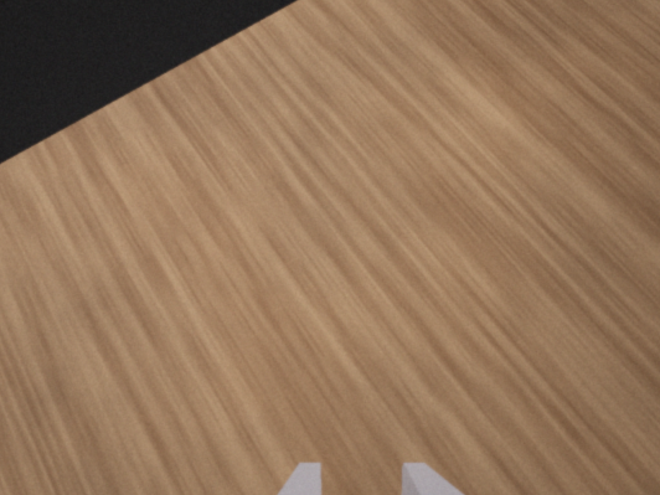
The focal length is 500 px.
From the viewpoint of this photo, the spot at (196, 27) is 1.3 m away.
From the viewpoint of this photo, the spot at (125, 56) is 1.3 m away.
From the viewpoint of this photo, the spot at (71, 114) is 1.2 m away.
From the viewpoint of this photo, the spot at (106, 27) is 1.3 m away.
